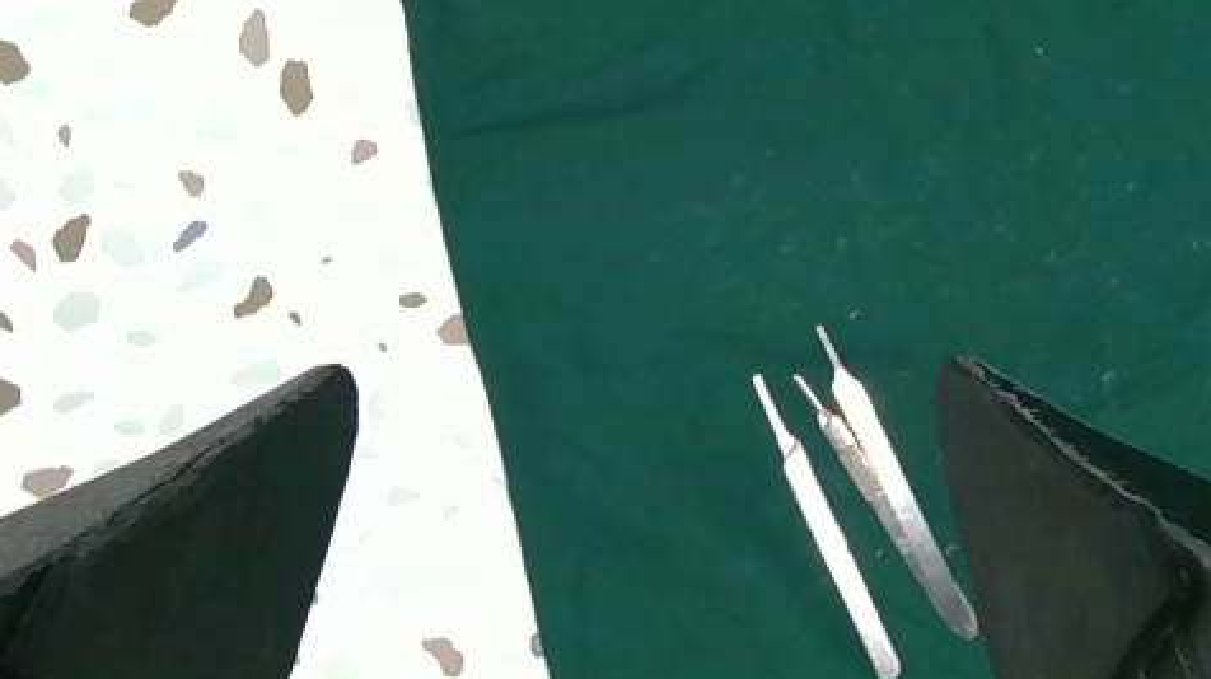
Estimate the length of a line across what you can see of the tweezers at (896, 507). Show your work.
Physical span ≈ 11.0 cm
Edges: (829, 384), (969, 638)
Span in pixels = √((969 - 829)² + (638 - 384)²) = 290 px
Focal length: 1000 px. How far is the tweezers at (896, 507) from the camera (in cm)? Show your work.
Distance from the camera = focal length · physical span / span in pixels = 1000 · 11.0 / 290 = 37.9 cm
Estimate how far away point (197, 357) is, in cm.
37.4
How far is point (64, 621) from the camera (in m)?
0.079
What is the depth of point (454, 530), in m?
0.376
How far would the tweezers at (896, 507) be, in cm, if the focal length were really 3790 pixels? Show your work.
Distance from the camera = focal length · physical span / span in pixels = 3790 · 11.0 / 290 = 143.8 cm
